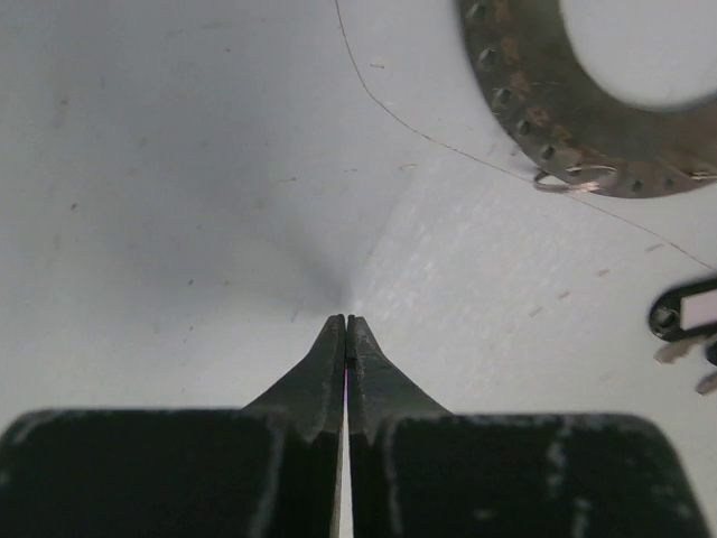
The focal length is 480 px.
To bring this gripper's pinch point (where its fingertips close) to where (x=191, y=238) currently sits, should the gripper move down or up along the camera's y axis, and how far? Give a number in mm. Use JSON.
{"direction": "up", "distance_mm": 28}

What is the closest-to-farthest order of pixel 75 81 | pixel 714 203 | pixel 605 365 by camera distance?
pixel 75 81
pixel 714 203
pixel 605 365

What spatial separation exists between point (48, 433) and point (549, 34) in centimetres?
14.5

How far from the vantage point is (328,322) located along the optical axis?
142 mm

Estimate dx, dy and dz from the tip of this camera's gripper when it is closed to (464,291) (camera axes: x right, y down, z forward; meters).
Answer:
(0.039, -0.012, 0.013)

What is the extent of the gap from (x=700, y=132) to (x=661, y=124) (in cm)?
1.5

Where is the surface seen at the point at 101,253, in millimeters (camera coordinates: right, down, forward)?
(-74, -4, 137)

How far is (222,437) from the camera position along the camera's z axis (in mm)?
34

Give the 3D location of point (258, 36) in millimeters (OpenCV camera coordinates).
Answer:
(-25, -59, 121)

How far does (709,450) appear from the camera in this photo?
8.57 inches

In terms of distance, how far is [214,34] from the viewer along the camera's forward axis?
11.9 cm

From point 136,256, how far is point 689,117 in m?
0.172

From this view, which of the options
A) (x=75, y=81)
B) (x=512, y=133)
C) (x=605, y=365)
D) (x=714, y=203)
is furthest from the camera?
(x=605, y=365)

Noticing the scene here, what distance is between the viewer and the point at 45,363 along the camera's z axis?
0.148 meters

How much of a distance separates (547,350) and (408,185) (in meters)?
0.085

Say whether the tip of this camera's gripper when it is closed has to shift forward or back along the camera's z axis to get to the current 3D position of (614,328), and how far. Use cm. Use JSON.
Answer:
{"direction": "forward", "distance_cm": 3.0}

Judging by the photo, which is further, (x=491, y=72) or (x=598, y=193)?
(x=598, y=193)

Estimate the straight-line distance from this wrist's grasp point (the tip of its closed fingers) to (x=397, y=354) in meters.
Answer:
0.028

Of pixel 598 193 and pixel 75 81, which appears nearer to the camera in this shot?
pixel 75 81

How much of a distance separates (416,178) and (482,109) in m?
0.027

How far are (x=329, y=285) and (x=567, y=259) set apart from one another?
81 mm

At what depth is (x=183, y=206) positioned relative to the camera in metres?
0.135

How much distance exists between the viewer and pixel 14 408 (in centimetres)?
15.2

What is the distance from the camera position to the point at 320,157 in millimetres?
136

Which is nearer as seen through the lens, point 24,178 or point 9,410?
point 24,178

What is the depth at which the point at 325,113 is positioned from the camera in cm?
13.1

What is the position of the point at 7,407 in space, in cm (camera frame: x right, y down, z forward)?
(-11.3, 4.4, 15.2)
